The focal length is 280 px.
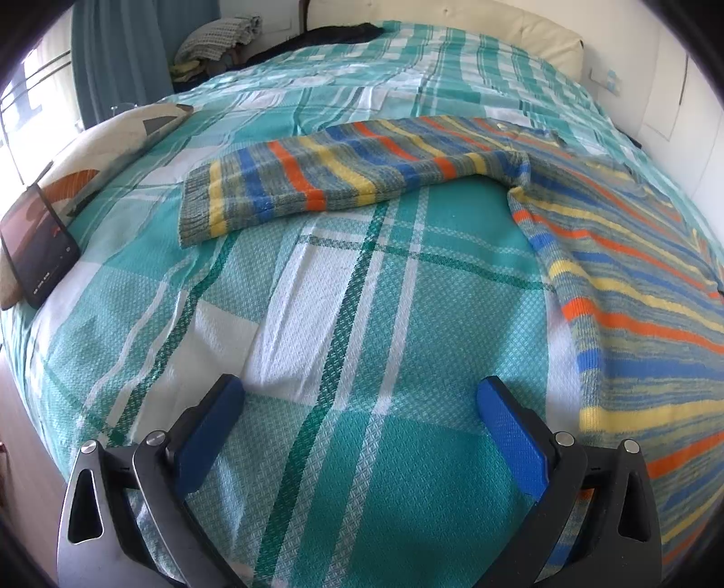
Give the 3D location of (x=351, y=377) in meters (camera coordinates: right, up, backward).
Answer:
(-0.003, -0.028, -0.097)

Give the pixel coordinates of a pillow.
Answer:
(113, 135)

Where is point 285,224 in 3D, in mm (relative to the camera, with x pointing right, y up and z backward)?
(-39, 40, -142)

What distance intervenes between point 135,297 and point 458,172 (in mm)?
204

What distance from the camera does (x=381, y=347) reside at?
0.10 metres

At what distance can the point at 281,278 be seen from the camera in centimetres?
12.1

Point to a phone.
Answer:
(38, 244)

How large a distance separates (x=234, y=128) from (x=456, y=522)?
1.181 ft

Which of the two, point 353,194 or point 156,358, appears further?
point 353,194

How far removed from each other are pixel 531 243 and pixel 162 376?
0.657 ft

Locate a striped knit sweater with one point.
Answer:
(634, 271)

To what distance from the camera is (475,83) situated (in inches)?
22.42

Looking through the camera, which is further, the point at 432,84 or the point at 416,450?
the point at 432,84

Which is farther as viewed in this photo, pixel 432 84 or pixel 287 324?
pixel 432 84

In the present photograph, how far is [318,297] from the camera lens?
0.11 metres

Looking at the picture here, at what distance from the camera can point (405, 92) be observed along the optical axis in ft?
0.92

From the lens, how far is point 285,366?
9.7 cm

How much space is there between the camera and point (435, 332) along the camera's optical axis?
0.10m

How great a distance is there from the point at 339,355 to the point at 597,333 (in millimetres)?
116

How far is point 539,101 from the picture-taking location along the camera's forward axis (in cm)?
55.2
